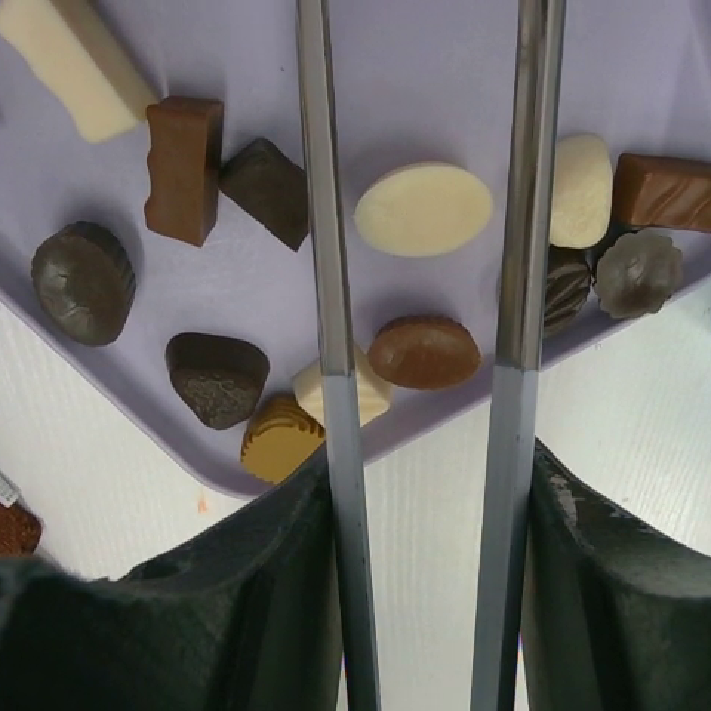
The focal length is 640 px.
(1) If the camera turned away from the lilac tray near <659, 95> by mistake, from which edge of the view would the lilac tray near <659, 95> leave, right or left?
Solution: Right
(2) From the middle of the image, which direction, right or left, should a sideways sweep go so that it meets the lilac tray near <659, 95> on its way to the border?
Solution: Right
